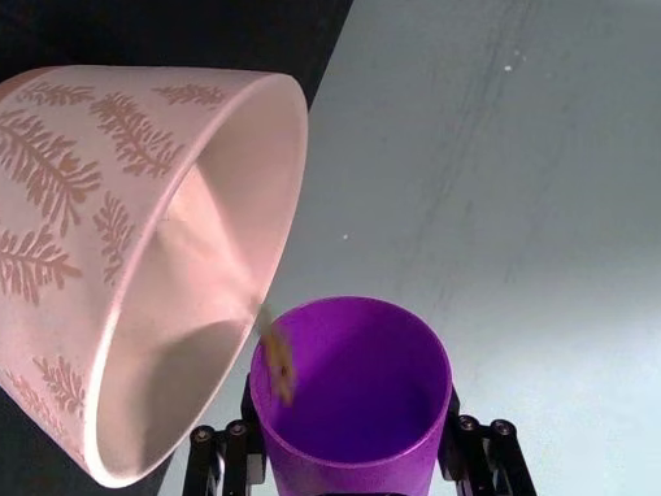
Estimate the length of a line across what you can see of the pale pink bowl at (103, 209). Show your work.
True size ≈ 10.1 cm
Opposite edges: (11, 395), (182, 69)
Size in pixels = √((182 − 11)² + (395 − 69)²) = 368 px
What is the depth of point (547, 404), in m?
0.687
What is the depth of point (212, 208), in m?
0.230
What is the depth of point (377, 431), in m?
0.164
